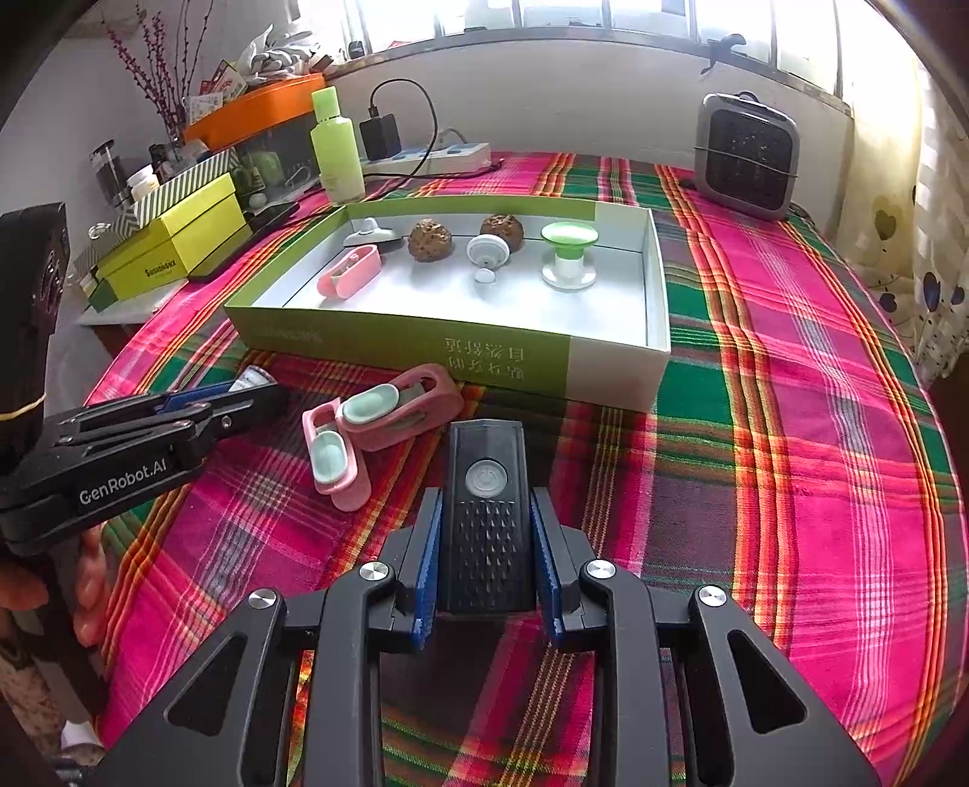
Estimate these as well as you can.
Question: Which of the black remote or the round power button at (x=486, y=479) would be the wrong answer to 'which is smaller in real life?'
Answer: the black remote

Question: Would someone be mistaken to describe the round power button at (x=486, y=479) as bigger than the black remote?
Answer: yes

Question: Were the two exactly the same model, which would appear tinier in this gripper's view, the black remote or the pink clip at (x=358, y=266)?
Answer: the pink clip

